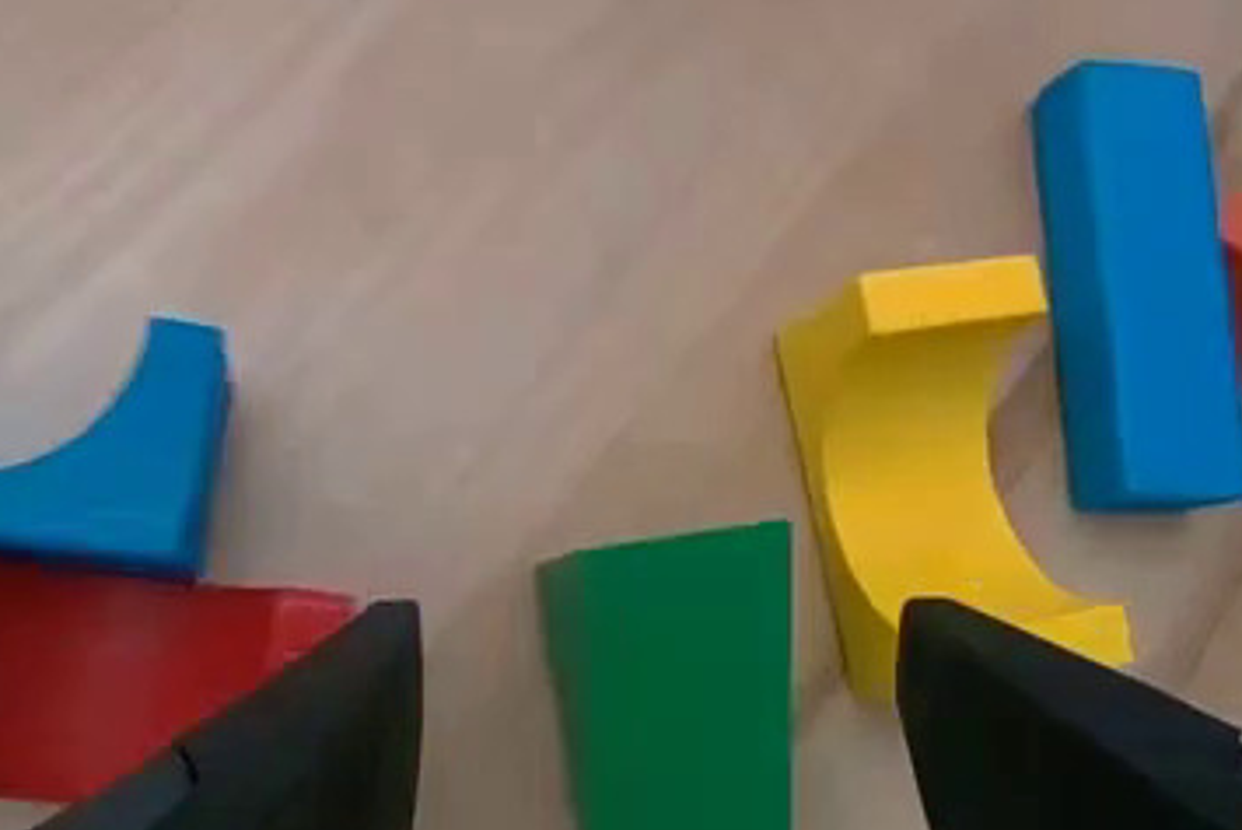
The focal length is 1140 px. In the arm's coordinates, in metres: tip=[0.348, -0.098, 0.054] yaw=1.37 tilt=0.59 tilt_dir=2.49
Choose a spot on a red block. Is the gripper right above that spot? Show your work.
Red block: at (15, 681)
Going straight down, the gripper lands at: (498, 663)
Error right in the image ≈ -0.063 m
Error up in the image ≈ -0.002 m
Image right, in the arm's axes = (cos(yaw), sin(yaw)) = (cos(1.37), sin(1.37)) = (0.199, 0.980)
Image up, in the arm's axes = (-sin(yaw), cos(yaw)) = (-0.980, 0.199)
Move = error right · image right + error up · image up = -0.063 · (0.199, 0.980) + (-0.002) · (-0.980, 0.199) = (-0.011, -0.062) m
Target = tip + move = (0.348, -0.098) + (-0.011, -0.062) = (0.337, -0.160) m
Distance to move = √((-0.011)² + (-0.062)²) = 0.063 m
Lined up (within 0.02 m)? 0.063 ≥ 0.02, so no
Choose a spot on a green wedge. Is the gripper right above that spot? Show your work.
Green wedge: at (680, 737)
Going straight down, the gripper lands at: (498, 663)
Error right in the image ≈ 0.022 m
Error up in the image ≈ -0.010 m
Image right, in the arm's axes = (cos(yaw), sin(yaw)) = (cos(1.37), sin(1.37)) = (0.199, 0.980)
Image up, in the arm's axes = (-sin(yaw), cos(yaw)) = (-0.980, 0.199)
Move = error right · image right + error up · image up = 0.022 · (0.199, 0.980) + (-0.010) · (-0.980, 0.199) = (0.014, 0.020) m
Target = tip + move = (0.348, -0.098) + (0.014, 0.020) = (0.362, -0.078) m
Distance to move = √(0.014² + 0.020²) = 0.024 m
Lined up (within 0.02 m)? 0.024 ≥ 0.02, so no
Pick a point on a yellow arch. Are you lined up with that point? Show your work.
Yellow arch: at (921, 488)
Going straight down, the gripper lands at: (498, 663)
Error right in the image ≈ 0.065 m
Error up in the image ≈ 0.027 m
Image right, in the arm's axes = (cos(yaw), sin(yaw)) = (cos(1.37), sin(1.37)) = (0.199, 0.980)
Image up, in the arm's axes = (-sin(yaw), cos(yaw)) = (-0.980, 0.199)
Move = error right · image right + error up · image up = 0.065 · (0.199, 0.980) + 0.027 · (-0.980, 0.199) = (-0.014, 0.069) m
Target = tip + move = (0.348, -0.098) + (-0.014, 0.069) = (0.334, -0.029) m
Distance to move = √((-0.014)² + 0.069²) = 0.070 m
Lined up (within 0.02 m)? 0.070 ≥ 0.02, so no
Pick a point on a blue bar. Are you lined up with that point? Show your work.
Blue bar: at (1138, 278)
Going straight down, the gripper lands at: (498, 663)
Error right in the image ≈ 0.103 m
Error up in the image ≈ 0.063 m
Image right, in the arm's axes = (cos(yaw), sin(yaw)) = (cos(1.37), sin(1.37)) = (0.199, 0.980)
Image up, in the arm's axes = (-sin(yaw), cos(yaw)) = (-0.980, 0.199)
Move = error right · image right + error up · image up = 0.103 · (0.199, 0.980) + 0.063 · (-0.980, 0.199) = (-0.041, 0.113) m
Target = tip + move = (0.348, -0.098) + (-0.041, 0.113) = (0.307, 0.015) m
Distance to move = √((-0.041)² + 0.113²) = 0.120 m
Lined up (within 0.02 m)? 0.120 ≥ 0.02, so no
